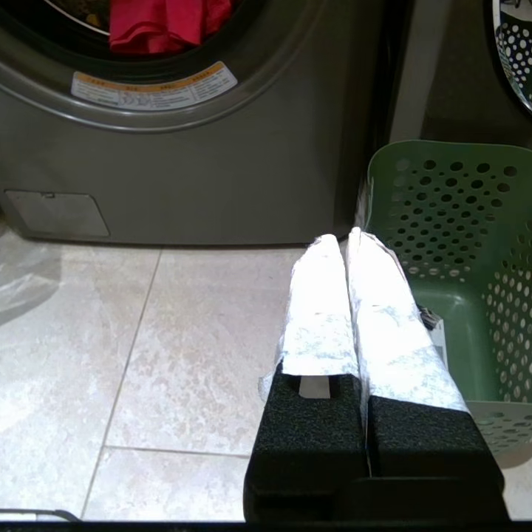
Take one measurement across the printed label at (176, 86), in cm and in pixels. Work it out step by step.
Real size: about 24.5 cm
Edges: (73, 94), (236, 82)
Size in the image = sqrt((236 - 73)^2 + (94 - 82)^2) = 163 px
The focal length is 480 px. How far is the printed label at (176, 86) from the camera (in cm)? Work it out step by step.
Depth = focal length * real size / size in the image = 480 * 24.5 / 163 = 72.1 cm
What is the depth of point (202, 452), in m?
0.714
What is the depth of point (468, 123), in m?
0.684
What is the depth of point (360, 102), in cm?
70.5
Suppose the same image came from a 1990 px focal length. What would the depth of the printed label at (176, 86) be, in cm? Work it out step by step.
Depth = focal length * real size / size in the image = 1990 * 24.5 / 163 = 299.1 cm
